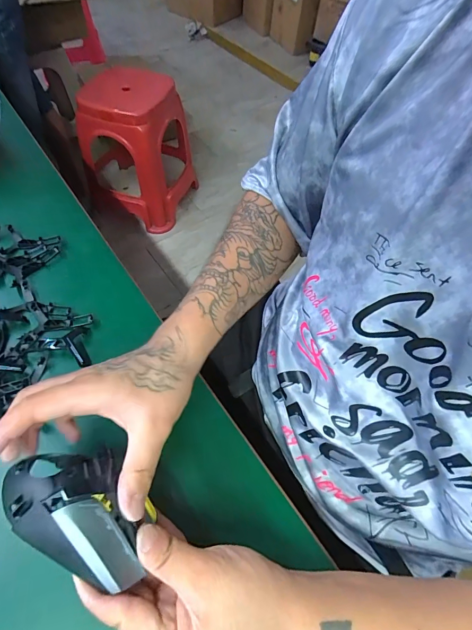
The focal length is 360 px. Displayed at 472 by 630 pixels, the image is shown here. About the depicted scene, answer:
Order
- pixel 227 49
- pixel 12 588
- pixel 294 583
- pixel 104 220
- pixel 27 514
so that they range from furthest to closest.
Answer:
pixel 227 49 → pixel 104 220 → pixel 12 588 → pixel 294 583 → pixel 27 514

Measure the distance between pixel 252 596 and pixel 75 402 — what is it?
0.568ft

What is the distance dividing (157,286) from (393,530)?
41.95 inches

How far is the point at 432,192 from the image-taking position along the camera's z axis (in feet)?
0.69

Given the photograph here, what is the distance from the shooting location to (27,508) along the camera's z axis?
237mm

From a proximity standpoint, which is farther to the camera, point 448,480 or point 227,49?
point 227,49

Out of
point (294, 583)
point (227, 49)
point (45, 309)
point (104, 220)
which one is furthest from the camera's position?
point (227, 49)

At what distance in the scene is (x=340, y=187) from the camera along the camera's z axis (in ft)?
0.89

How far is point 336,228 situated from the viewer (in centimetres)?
28.5

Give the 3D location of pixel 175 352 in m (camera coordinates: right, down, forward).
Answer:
(-0.053, 0.031, 0.305)

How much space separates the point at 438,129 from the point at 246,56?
7.885 ft

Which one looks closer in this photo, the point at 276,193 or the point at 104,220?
the point at 276,193

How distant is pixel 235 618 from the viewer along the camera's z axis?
0.23 meters

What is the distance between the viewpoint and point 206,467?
0.35m

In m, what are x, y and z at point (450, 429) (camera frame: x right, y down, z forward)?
(0.137, 0.073, 0.246)

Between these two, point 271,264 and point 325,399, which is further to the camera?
point 271,264

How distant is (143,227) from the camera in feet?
4.68

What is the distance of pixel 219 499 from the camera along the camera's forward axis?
1.106 feet

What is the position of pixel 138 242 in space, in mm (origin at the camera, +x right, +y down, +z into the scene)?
(-389, -293, 1381)

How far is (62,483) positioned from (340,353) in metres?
0.23

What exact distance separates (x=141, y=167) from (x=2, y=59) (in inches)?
20.14

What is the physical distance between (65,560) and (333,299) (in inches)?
10.59

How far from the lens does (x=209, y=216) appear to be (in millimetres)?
1511
